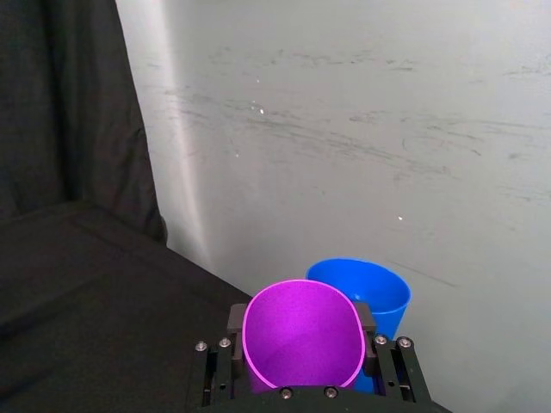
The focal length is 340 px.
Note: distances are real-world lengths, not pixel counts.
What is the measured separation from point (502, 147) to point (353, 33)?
0.273 m

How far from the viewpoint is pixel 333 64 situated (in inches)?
22.08

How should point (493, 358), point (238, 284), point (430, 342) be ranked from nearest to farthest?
1. point (493, 358)
2. point (430, 342)
3. point (238, 284)

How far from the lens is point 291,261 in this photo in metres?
0.811

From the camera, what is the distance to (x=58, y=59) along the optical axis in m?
0.692

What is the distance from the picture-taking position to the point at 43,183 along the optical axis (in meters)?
0.703

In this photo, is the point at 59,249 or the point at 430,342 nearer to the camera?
the point at 59,249

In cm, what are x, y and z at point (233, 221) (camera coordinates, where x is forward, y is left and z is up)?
(91.5, 11.1, -3.9)

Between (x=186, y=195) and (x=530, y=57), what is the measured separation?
0.867 meters

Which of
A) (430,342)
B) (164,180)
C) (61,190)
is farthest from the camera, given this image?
(164,180)

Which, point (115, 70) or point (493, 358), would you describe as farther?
point (115, 70)

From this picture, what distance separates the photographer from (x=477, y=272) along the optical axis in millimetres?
519

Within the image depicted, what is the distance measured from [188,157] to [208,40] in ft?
1.082

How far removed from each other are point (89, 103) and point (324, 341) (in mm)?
794

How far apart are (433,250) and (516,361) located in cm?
21.0

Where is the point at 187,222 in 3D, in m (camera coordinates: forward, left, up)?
(1.095, 0.283, -0.050)

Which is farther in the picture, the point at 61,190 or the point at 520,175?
the point at 61,190

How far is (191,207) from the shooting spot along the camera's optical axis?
1.041 m

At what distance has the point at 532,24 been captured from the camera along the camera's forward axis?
15.02 inches

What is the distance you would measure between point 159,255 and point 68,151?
39.2cm

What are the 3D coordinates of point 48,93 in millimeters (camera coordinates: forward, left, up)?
(668, 450, 227)

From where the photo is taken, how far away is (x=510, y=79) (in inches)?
16.19

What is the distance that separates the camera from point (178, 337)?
1.321 ft
